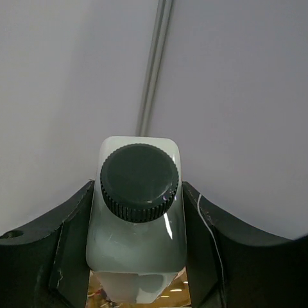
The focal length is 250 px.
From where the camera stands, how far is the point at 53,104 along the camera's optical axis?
48.0 cm

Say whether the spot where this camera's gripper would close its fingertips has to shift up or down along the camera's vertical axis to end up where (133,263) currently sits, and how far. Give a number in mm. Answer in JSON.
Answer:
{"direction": "down", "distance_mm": 26}

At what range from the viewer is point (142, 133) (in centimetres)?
81.6

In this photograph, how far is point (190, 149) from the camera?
29.52 inches

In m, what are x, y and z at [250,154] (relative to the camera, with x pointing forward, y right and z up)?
(0.654, 0.246, -0.001)

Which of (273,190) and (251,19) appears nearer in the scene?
(251,19)

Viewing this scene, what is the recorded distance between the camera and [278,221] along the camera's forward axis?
68.1 cm

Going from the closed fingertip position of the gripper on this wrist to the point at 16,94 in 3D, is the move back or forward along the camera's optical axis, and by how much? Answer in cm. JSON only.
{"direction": "forward", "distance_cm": 25.7}

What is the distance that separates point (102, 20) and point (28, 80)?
194mm

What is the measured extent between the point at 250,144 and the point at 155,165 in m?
0.587

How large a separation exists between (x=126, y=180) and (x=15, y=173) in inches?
18.05

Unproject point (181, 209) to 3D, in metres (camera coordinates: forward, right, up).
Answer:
(0.121, 0.013, -0.026)

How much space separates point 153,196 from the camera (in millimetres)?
99

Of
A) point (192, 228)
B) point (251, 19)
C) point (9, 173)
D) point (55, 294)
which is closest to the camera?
point (55, 294)

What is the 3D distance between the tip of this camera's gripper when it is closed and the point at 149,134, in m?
0.675

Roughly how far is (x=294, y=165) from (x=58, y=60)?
0.564 meters

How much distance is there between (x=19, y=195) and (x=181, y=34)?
1.761 feet

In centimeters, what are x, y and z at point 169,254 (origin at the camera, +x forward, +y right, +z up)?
(10.7, 0.7, -4.3)

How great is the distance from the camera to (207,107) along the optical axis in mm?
670

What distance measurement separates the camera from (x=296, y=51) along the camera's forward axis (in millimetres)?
514

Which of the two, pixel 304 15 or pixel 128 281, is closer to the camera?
pixel 128 281

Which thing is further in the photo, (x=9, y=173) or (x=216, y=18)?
(x=216, y=18)

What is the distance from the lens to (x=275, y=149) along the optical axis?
2.015 feet

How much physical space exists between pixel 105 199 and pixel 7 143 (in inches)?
16.19

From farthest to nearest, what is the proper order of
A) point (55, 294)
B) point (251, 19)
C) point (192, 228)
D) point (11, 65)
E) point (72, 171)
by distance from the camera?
point (72, 171) → point (251, 19) → point (11, 65) → point (192, 228) → point (55, 294)

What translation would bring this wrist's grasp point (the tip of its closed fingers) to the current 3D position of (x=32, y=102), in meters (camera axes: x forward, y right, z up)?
(0.290, -0.210, 0.114)

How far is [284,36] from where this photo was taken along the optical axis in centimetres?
51.5
